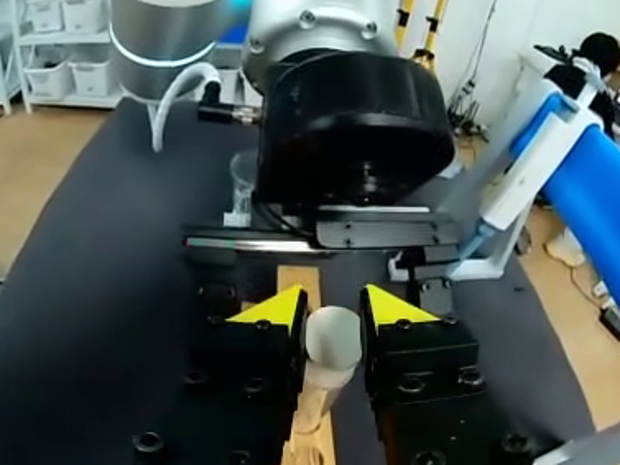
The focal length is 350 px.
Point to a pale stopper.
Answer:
[333, 340]

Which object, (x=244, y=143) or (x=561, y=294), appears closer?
(x=244, y=143)

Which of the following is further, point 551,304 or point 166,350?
point 551,304

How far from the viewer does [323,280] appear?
401mm

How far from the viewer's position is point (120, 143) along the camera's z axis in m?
0.510

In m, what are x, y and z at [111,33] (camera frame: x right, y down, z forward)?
(-0.167, -0.150, 0.213)

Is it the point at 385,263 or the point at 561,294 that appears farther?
the point at 561,294

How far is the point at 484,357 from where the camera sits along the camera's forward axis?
34.6cm

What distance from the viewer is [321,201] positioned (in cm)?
14.4

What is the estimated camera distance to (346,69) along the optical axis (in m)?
0.097

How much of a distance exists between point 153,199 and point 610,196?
0.499m

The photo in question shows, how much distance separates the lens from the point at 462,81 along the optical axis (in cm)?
227.1

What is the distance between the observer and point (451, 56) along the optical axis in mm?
2124

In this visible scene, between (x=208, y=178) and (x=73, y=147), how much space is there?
65.85 inches

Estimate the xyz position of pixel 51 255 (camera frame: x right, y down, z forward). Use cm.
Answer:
(-31.9, 4.7, 34.5)

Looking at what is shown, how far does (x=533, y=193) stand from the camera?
22.9 centimetres

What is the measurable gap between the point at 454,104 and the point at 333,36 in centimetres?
267.4
